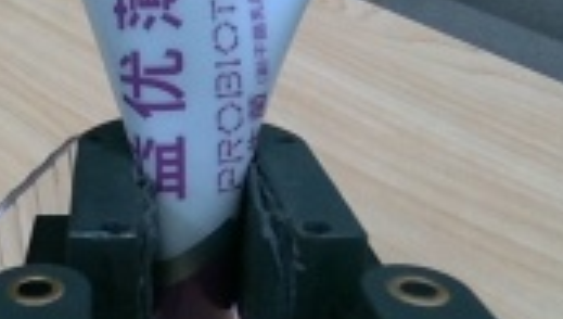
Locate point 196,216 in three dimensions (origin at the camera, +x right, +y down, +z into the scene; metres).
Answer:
(-0.011, 0.007, 0.089)

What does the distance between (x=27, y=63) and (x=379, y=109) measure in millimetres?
172

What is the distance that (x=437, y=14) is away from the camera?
5.010ft

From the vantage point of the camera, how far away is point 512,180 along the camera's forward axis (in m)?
0.338

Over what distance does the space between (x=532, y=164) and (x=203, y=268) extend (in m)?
0.282

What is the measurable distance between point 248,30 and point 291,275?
0.089 feet

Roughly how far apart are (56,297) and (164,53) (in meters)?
0.029

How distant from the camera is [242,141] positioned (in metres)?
0.087

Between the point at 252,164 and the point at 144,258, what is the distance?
0.071 feet

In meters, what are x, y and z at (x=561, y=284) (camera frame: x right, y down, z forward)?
(0.104, 0.048, 0.303)

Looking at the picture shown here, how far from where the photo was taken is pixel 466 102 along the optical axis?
371 millimetres

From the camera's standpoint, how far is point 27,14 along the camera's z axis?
1.180ft

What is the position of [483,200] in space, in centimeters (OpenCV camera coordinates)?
(8.3, 1.7, 32.6)

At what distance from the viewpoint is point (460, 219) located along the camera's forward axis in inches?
12.44

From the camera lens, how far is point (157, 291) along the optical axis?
0.300 ft

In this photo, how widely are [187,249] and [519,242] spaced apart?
24.7 cm

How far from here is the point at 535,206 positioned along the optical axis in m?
0.329

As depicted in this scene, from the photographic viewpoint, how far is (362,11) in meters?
0.411
